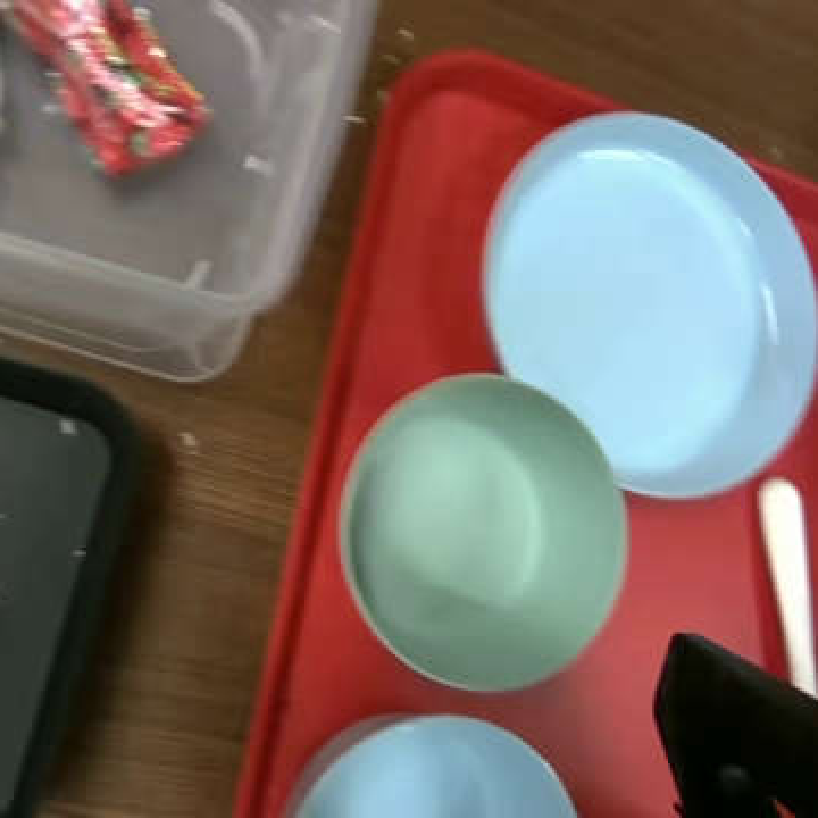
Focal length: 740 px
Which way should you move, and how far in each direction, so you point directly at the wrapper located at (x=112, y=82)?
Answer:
left by 7.9 cm, up by 6.1 cm
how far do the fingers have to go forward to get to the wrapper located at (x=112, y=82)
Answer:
25.8 cm
